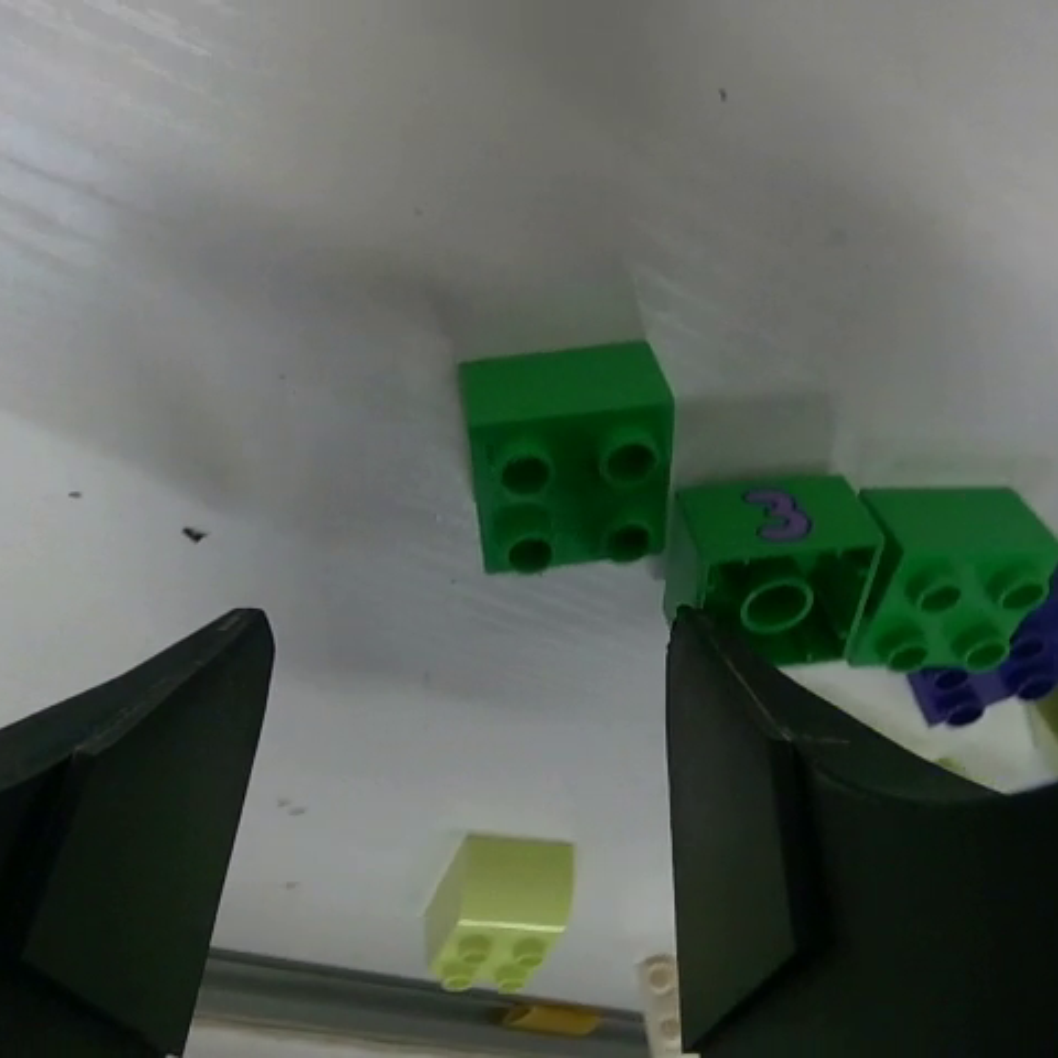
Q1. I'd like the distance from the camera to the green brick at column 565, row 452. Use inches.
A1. approximately 5.2 inches

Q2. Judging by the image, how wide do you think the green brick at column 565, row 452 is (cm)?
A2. approximately 3.0 centimeters

